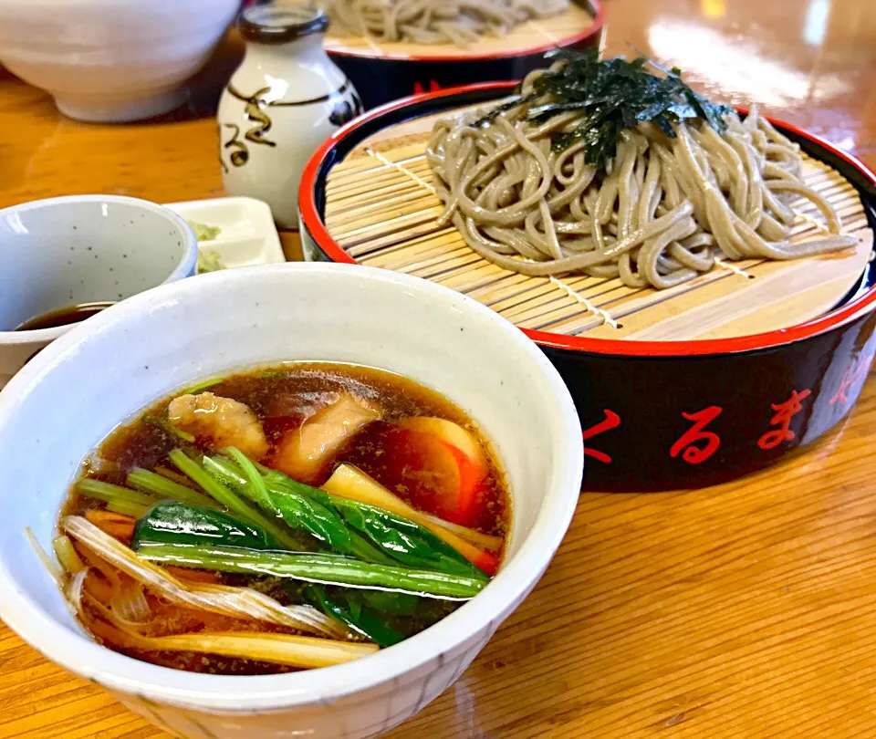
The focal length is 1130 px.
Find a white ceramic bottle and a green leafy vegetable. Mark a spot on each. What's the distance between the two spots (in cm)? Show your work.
White ceramic bottle: pixel (281, 106), depth ≈ 48.8 cm
Green leafy vegetable: pixel (315, 569), depth ≈ 29.1 cm
Offset in the image plane ≈ 16.9 cm
Depth offset = 48.8 − 29.1 = 19.7 cm
Distance = √(offset in the image plane² + depth offset²) = √(16.9² + 19.7²) = 26.0 cm
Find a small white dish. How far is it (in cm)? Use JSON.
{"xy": [235, 229], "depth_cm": 48.8}
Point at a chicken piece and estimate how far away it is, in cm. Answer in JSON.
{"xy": [322, 437], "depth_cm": 32.7}
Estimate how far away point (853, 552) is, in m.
0.350
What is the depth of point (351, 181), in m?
0.457
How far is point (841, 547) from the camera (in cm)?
35.2
